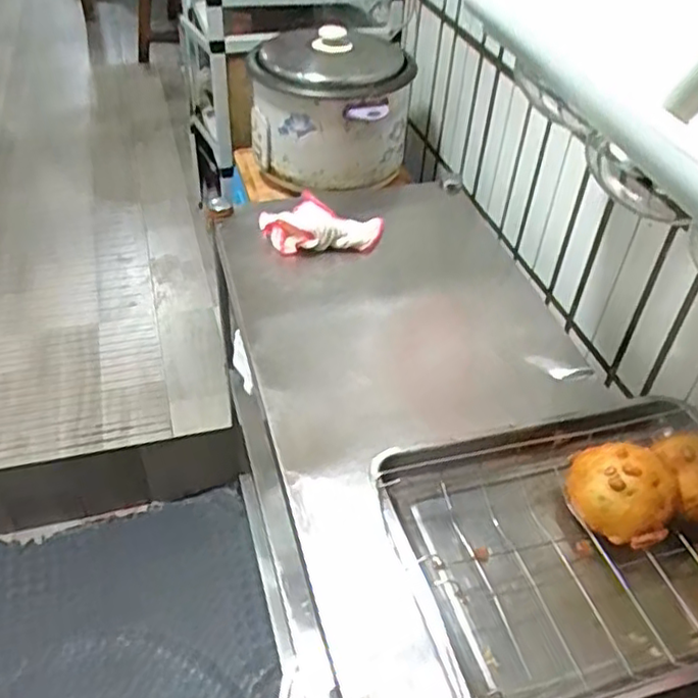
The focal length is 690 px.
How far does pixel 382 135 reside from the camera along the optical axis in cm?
124.3

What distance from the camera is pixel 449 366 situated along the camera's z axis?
958 mm

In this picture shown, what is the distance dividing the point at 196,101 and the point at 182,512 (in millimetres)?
1133

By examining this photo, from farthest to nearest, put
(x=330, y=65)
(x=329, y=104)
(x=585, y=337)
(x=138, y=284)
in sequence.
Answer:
(x=138, y=284)
(x=330, y=65)
(x=329, y=104)
(x=585, y=337)

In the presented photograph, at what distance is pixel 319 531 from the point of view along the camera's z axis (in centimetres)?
74.0

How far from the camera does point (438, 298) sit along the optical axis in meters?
1.048

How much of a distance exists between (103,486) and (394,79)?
3.332 feet

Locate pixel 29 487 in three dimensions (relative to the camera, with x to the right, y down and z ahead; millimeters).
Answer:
(-655, 283, 1412)

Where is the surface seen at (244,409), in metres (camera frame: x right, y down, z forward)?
(-0.189, 0.110, 1.246)

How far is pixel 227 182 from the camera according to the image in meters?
1.613

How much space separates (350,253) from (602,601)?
601 millimetres

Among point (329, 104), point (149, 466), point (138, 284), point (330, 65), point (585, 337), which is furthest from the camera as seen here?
point (138, 284)

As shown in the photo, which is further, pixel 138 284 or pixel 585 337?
pixel 138 284

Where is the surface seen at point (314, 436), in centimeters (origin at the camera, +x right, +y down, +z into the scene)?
(-3.9, 9.9, 78.7)

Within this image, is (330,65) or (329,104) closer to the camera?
(329,104)

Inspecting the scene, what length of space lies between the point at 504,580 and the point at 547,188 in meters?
0.626

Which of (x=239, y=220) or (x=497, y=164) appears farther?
(x=497, y=164)

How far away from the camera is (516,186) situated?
111.2 centimetres

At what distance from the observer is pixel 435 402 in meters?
0.893

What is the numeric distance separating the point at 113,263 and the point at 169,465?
2.180 feet

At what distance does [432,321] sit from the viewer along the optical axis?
1.035 m

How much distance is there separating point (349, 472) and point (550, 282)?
1.644ft

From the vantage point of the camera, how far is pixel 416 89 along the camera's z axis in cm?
139.4
